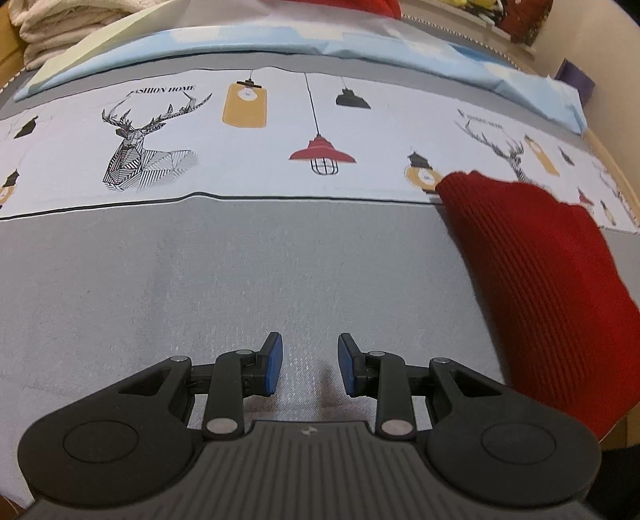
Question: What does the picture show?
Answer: A black two-fingered gripper with blue-lined tips is held open over a grey surface with a white band of deer and lamp prints, with a red ribbed cloth on the right and folded fabrics at the back.

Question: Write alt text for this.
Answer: An open black gripper above grey fabric with a deer-and-lamp print band, beside a red knitted cloth.

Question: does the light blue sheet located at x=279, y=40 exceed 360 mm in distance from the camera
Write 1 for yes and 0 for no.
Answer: 1

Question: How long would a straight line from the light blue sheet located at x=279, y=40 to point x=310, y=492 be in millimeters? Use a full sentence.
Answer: The vector from the light blue sheet located at x=279, y=40 to point x=310, y=492 has a length of 685 mm.

